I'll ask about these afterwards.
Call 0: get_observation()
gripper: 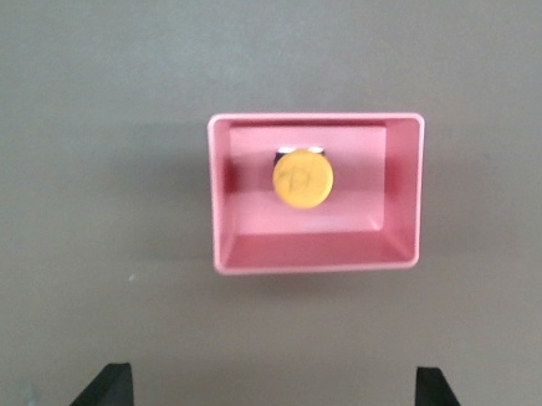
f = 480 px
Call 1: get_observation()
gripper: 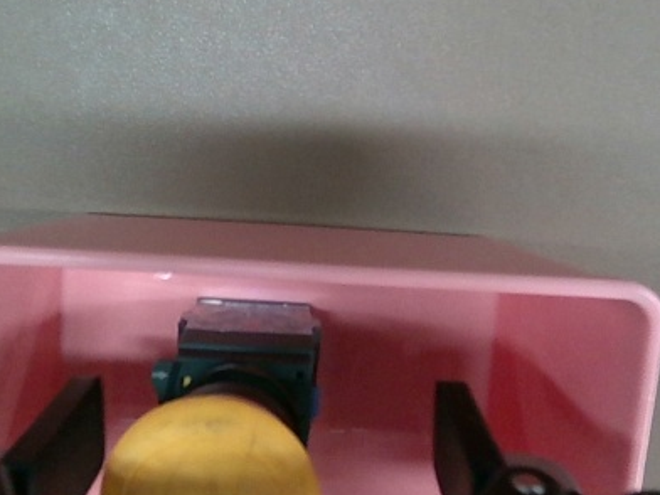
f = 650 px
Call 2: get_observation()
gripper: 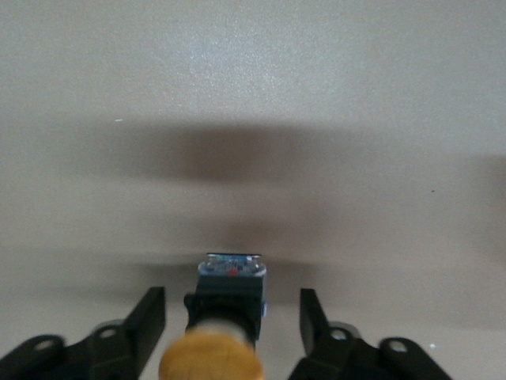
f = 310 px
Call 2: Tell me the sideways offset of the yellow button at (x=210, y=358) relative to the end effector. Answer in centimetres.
left by 0.4
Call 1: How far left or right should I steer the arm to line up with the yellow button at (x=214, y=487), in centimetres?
left by 0.7
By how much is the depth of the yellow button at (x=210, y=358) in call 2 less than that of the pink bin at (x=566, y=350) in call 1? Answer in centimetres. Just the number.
5.6
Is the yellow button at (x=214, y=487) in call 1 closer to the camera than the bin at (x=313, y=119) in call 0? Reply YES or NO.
YES
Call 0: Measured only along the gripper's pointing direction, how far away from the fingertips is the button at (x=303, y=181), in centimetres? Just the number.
15.6
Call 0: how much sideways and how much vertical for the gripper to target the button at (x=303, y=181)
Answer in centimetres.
right by 0.8 and up by 5.7
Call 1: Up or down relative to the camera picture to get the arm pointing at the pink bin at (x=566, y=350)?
up
